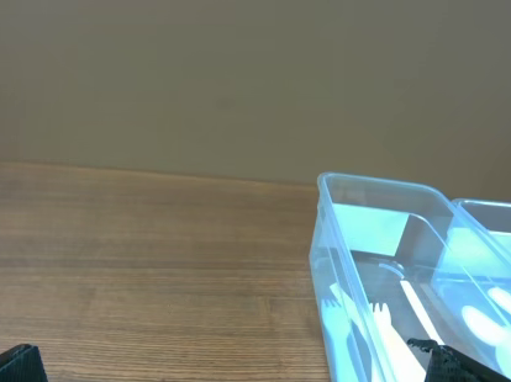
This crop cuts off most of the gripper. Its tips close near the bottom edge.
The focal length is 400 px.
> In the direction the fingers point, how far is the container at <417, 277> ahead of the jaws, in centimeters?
Roughly 30.2 centimetres ahead of the tips.
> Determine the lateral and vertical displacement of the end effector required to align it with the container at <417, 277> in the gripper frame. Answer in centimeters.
You'd move 20.1 centimetres right and 17.8 centimetres down.
